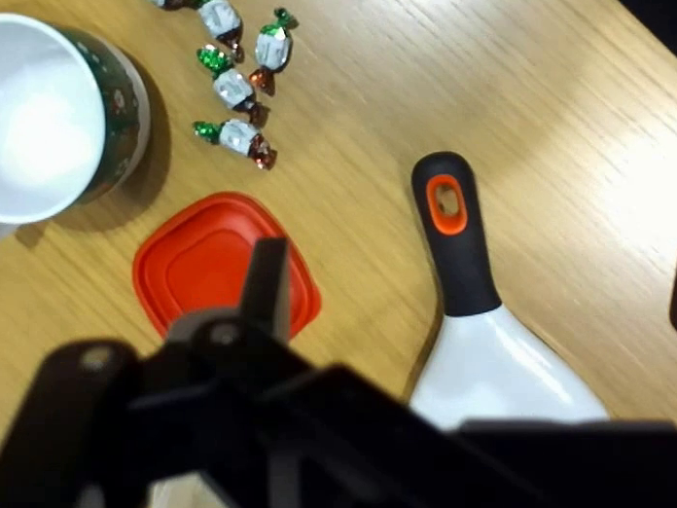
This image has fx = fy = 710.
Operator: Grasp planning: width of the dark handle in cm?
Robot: Maybe 3.4 centimetres.
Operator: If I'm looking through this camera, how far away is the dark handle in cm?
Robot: Looks like 42.8 centimetres.
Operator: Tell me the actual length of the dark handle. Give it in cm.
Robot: I make the dark handle about 10.6 centimetres.
